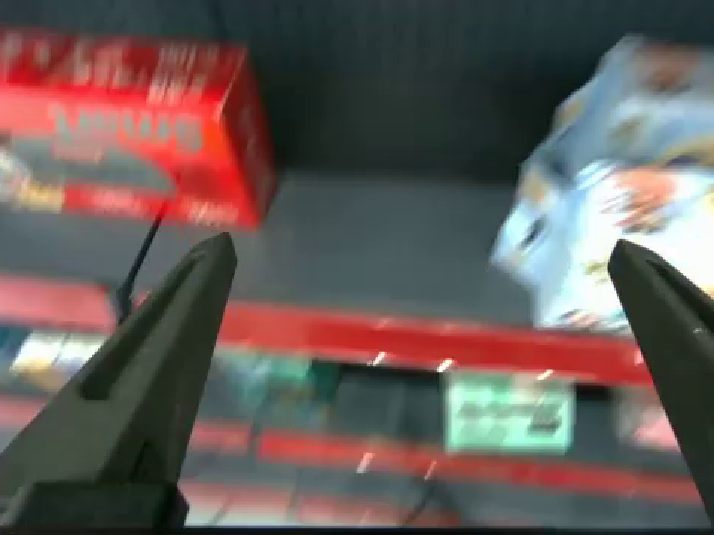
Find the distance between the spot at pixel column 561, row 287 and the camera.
Approximately 31 centimeters
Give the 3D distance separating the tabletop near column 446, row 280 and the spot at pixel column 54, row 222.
Not in the image
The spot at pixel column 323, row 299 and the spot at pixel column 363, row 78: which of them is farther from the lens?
The spot at pixel column 363, row 78
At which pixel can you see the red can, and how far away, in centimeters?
No red can in view
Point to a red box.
column 91, row 127
